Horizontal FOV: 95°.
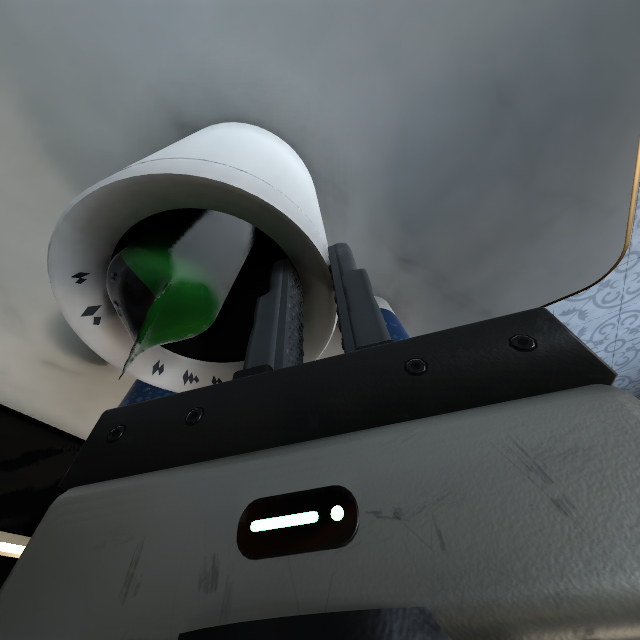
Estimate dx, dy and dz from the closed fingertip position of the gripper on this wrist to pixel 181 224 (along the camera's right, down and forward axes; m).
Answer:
(-0.071, -0.024, 0.004)

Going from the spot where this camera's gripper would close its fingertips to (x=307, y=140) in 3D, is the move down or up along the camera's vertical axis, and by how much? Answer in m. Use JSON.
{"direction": "up", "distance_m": 0.124}

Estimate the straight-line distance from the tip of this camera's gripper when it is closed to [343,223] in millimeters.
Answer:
158

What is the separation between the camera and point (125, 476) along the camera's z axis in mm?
61

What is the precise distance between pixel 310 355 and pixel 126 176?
11.6cm

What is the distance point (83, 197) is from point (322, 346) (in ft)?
0.395

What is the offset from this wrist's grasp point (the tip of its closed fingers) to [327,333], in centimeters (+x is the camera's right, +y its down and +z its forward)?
(0.7, 3.4, 0.7)

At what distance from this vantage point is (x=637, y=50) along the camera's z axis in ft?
0.729

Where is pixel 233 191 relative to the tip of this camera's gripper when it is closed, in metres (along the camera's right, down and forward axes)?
(-0.030, -0.021, -0.042)

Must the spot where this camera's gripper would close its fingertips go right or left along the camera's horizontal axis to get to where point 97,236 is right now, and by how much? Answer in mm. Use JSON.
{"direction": "left", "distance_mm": 90}

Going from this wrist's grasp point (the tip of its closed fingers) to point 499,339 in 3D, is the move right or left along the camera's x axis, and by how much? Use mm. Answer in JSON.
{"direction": "right", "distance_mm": 39}

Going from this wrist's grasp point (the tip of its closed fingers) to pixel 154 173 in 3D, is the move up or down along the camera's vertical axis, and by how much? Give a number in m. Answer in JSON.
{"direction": "up", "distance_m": 0.025}

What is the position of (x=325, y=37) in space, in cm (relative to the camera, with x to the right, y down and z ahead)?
(0.4, -19.9, 20.4)

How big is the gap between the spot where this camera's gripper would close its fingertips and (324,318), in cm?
2.7

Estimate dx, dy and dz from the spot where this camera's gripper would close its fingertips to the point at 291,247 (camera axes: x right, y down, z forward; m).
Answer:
(-0.010, -0.006, -0.018)

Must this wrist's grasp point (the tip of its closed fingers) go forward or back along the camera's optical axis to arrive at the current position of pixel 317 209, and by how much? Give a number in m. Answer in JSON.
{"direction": "forward", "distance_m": 0.033}

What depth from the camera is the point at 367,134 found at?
24.3cm

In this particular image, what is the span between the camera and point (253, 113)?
228 millimetres

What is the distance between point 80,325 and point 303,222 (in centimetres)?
12.0

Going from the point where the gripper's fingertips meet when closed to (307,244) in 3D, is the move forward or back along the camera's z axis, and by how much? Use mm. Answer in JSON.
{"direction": "back", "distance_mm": 26}
